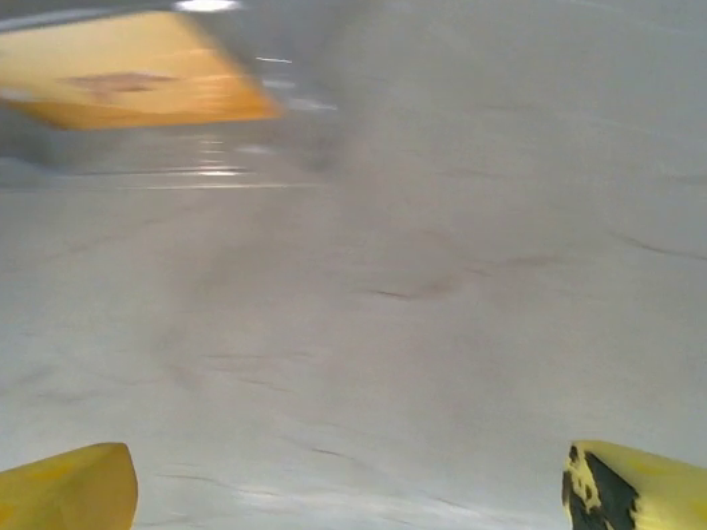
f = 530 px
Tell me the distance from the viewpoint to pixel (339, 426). 15.6 centimetres.
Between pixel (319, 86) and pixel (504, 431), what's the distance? 11.0 centimetres.
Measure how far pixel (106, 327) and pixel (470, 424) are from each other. 12.5 centimetres.
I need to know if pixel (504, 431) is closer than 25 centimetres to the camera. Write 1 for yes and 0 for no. 1
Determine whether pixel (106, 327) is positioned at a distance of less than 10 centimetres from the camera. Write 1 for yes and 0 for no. 0
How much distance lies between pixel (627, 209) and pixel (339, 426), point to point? 9.8 centimetres.
